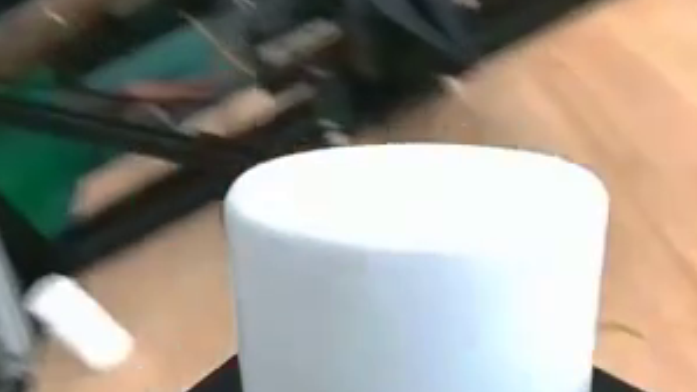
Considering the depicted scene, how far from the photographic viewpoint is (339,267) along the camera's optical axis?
0.225ft

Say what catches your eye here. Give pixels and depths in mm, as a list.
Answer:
- white pill bottle [413,388]: 70 mm

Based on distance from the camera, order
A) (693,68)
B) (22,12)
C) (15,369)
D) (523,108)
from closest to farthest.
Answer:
(693,68)
(523,108)
(15,369)
(22,12)

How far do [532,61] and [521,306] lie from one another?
563mm

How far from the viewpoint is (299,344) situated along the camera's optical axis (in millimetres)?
73

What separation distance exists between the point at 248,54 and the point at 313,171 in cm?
36.8

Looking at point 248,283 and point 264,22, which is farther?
point 264,22

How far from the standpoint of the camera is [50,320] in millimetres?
560

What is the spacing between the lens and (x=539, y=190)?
81 mm

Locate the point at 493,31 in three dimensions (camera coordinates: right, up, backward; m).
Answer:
(0.120, 0.136, -0.643)

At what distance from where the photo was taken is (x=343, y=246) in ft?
0.223

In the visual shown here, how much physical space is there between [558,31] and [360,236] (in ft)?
1.940

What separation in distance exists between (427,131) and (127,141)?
0.259m

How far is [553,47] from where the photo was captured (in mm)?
605

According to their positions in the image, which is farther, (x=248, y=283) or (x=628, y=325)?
(x=628, y=325)

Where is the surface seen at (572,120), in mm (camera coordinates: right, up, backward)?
(154, 51, -527)

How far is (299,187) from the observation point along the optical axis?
82 mm

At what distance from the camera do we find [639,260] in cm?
40.9
